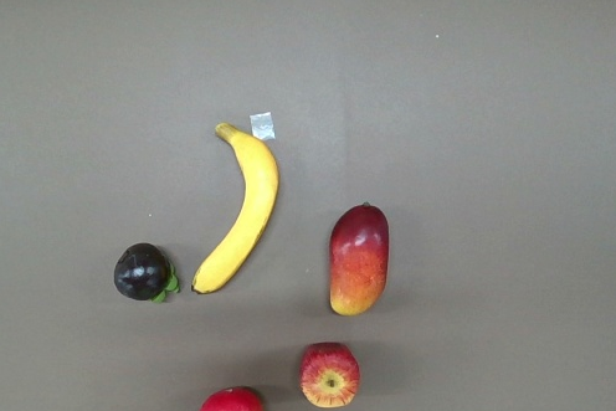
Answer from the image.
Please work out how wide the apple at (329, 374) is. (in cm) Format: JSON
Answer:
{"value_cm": 6.3}
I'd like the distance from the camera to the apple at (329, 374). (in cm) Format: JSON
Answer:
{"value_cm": 50.7}
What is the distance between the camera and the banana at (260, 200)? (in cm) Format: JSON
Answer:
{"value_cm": 51.7}
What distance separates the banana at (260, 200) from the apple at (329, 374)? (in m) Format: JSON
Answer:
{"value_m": 0.198}
